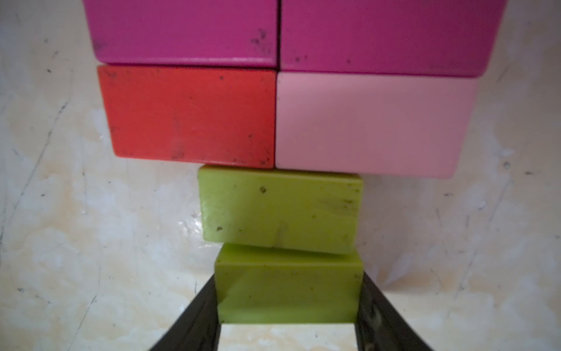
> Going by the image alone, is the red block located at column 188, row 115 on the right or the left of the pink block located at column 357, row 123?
left
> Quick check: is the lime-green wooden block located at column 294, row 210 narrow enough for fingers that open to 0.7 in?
No.
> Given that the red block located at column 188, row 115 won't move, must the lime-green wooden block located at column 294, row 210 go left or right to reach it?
left
